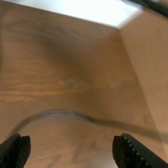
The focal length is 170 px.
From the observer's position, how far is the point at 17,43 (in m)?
0.525

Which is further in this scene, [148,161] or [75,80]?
[75,80]

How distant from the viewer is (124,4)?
82.0cm

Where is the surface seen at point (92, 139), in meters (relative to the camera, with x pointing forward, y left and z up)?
(0.598, -0.031, -0.197)

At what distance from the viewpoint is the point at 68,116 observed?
56.2 centimetres

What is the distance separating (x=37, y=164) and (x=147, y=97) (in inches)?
27.29

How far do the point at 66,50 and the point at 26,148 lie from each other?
61.2cm

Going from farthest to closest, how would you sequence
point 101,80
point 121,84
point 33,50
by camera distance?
point 121,84, point 101,80, point 33,50

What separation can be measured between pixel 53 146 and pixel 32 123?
0.306 feet

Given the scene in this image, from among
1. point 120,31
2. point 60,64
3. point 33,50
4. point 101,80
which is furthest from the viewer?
point 120,31

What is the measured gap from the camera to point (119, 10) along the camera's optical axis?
2.812ft

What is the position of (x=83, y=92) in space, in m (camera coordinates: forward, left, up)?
(0.647, 0.004, -0.033)

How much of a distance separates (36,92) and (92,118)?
0.240 m

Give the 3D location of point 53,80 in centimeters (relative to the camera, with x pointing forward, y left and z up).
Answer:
(57.1, 10.6, 1.3)

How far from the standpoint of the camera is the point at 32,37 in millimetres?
573

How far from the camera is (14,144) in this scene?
0.245ft

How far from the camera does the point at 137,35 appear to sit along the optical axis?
0.943 m

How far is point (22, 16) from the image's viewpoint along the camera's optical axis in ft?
1.885

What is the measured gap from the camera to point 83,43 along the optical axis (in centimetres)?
75.3

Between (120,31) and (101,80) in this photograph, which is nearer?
(101,80)

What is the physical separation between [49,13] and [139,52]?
1.757 feet

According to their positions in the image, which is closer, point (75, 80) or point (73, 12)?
point (75, 80)

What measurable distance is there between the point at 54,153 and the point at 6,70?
0.910ft
